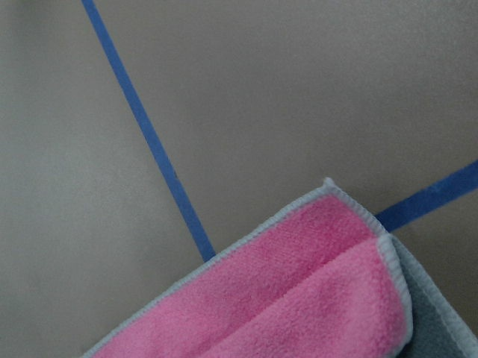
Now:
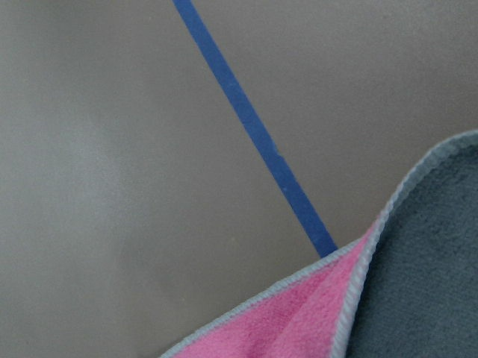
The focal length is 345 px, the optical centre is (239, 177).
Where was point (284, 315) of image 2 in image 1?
[181, 309]
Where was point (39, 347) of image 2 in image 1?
[9, 342]
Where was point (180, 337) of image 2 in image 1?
[111, 330]
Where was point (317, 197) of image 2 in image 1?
[204, 213]
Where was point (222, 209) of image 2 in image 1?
[141, 223]
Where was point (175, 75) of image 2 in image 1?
[108, 114]
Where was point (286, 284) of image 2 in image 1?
[182, 284]
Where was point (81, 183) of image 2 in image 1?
[42, 202]
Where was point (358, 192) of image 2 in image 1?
[231, 209]
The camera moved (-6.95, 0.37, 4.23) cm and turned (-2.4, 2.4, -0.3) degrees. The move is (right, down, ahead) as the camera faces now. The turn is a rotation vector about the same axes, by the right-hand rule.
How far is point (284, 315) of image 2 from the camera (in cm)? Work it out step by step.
In image 1: (181, 309)
Lens distortion: small
Without the rotation = (181, 309) rotated by (2.4, -2.4, 0.3) degrees = (166, 293)
Shift in x = 166 - 284 = -118 px
Pixels from centre = 166 - 239 = -73 px
Depth = (focal length * move right - pixels from centre * move ahead) / shift = (345 * (-6.95) - (-73) * 4.23) / (-118) = (-2397.75 - (-308.79)) / (-118) = -2088.96 / (-118) = 17.7 cm
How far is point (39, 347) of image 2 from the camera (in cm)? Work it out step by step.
In image 1: (9, 342)
Lens distortion: small
Without the rotation = (9, 342) rotated by (2.4, -2.4, 0.3) degrees = (-9, 328)
Shift in x = -9 - 39 = -48 px
Pixels from centre = -9 - 239 = -248 px
Depth = (focal length * move right - pixels from centre * move ahead) / shift = (345 * (-6.95) - (-248) * 4.23) / (-48) = (-2397.75 - (-1049.04)) / (-48) = -1348.71 / (-48) = 28.1 cm
